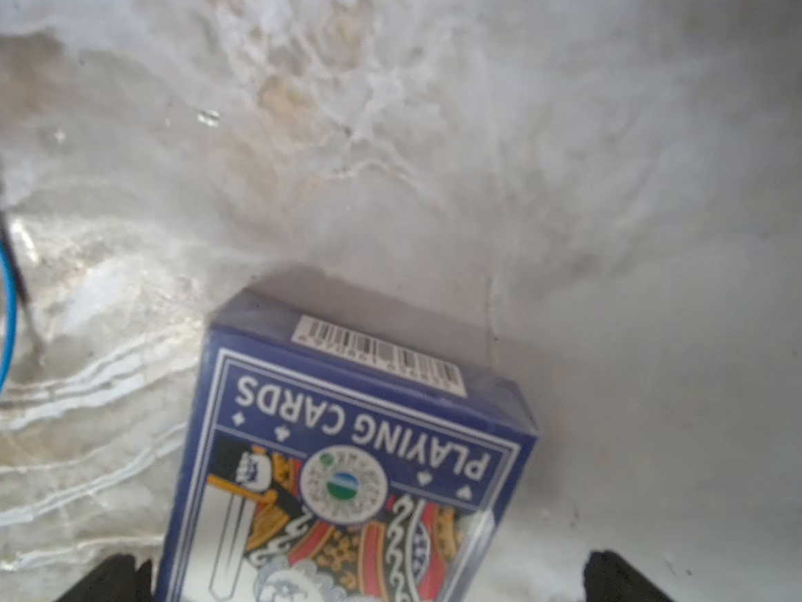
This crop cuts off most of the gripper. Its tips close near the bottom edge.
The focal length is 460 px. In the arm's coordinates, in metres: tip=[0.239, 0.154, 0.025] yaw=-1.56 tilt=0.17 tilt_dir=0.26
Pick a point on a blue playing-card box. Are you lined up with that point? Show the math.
Blue playing-card box: pixel (342, 508)
Where the gripper would land: (367, 575)
Offset right in the image ≈ -0.005 m
Offset up in the image ≈ 0.019 m
Image right, in the arm's axes = (cos(yaw), sin(yaw)) = (cos(-1.56), sin(-1.56)) = (0.011, -1.000)
Image up, in the arm's axes = (-sin(yaw), cos(yaw)) = (1.000, 0.011)
Move = offset right × image right + offset up × image up = -0.005 × (0.011, -1.000) + 0.019 × (1.000, 0.011) = (0.019, 0.005) m
New position = tip + move = (0.239, 0.154) + (0.019, 0.005) = (0.258, 0.159) m
Distance to move = √(0.019² + 0.005²) = 0.01965 m
Lined up (within 0.02 m)? 0.01965 < 0.02, so yes
